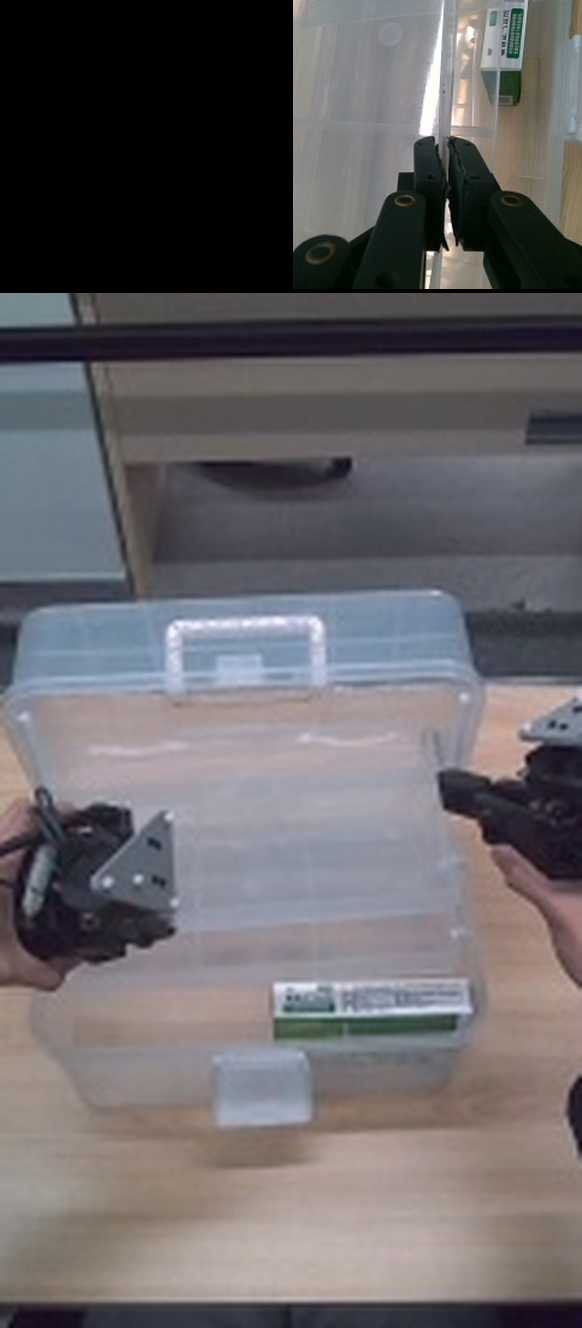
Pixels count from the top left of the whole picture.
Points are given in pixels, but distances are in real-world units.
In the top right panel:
Q: Distance from the spot at (501,101) to the spot at (525,107)?
A: 1.1 in
Q: Check whether the distance from the camera to the spot at (501,101) exceeds 26 in. Reply YES or NO.
A: NO
Q: Now find how far the spot at (563,126) is from the spot at (430,145).
A: 3.7 in
Q: Which one's nearer, the spot at (525,107) or the spot at (389,223)?
A: The spot at (389,223)
Q: How far away from the viewer does the spot at (553,115) sit?
A: 6.8 in
Q: What distance is the spot at (573,133) from the camera at?
A: 6.5 in
